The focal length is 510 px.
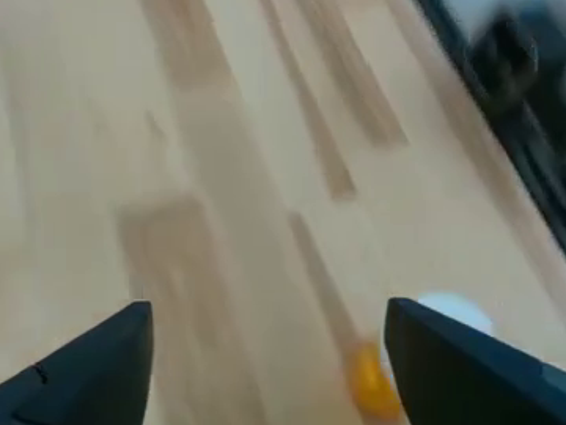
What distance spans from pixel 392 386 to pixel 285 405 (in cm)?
5.0

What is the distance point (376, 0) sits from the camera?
376mm

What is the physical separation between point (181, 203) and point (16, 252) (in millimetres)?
91

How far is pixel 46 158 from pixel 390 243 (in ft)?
0.65

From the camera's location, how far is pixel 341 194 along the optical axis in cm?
29.8

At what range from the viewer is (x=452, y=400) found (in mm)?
83

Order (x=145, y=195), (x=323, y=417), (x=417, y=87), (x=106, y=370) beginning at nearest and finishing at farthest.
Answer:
(x=106, y=370), (x=323, y=417), (x=145, y=195), (x=417, y=87)

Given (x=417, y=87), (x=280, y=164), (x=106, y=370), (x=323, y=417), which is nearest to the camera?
(x=106, y=370)

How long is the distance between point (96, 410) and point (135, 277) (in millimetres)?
193

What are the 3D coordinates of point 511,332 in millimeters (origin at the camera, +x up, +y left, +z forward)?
(-63, -118, 278)

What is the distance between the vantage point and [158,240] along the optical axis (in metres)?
0.27

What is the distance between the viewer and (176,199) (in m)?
0.28

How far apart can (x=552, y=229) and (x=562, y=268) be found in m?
0.02

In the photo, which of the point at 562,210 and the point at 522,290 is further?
the point at 562,210

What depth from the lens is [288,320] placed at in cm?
26.0

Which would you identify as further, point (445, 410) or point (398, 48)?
point (398, 48)

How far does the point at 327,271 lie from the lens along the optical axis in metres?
0.28

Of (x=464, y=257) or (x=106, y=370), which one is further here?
(x=464, y=257)

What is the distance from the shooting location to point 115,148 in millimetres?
287

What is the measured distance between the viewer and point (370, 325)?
0.27 meters

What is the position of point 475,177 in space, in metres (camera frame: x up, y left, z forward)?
(0.021, -0.113, 0.320)

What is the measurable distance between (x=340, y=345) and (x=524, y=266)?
11.7 cm

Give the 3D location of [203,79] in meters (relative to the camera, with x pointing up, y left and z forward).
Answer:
(0.083, 0.051, 0.320)
